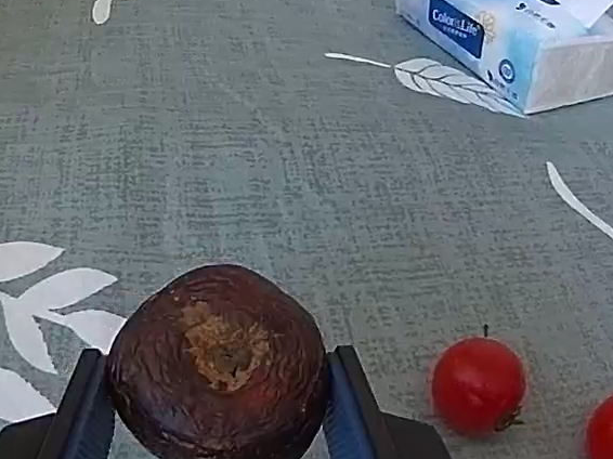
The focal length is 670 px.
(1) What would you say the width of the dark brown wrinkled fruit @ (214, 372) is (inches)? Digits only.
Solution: 1.5
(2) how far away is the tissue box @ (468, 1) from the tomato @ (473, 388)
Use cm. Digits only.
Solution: 23.2
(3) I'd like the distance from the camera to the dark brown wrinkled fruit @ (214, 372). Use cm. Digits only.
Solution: 10.7
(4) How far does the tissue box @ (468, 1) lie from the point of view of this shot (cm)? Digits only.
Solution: 33.2
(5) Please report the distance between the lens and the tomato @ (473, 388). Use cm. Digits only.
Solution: 17.5
